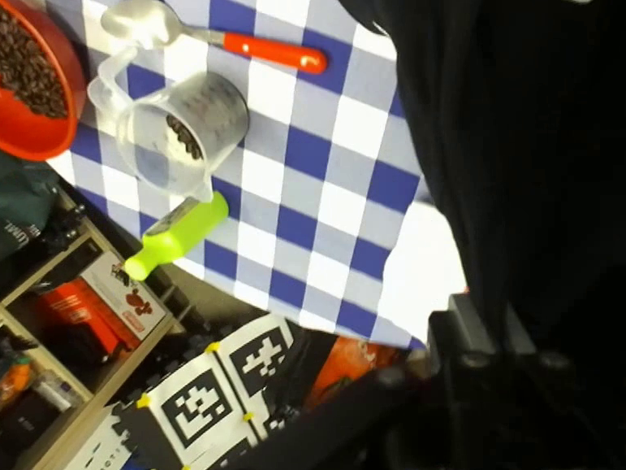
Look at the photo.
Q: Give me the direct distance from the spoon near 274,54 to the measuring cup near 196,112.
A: The direct distance between the spoon near 274,54 and the measuring cup near 196,112 works out to 7.5 centimeters.
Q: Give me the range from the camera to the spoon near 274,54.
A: Along the camera's viewing axis, the spoon near 274,54 is 46.0 centimeters out.
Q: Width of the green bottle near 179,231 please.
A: The true width of the green bottle near 179,231 is 3.8 centimeters.
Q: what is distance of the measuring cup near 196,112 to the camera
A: The camera is separated from the measuring cup near 196,112 by 45.4 centimeters.
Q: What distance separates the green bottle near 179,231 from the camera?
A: The z-distance from the camera to the green bottle near 179,231 is 53.4 centimeters.
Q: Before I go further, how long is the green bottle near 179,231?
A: The physical length of the green bottle near 179,231 comes to roughly 11.9 centimeters.
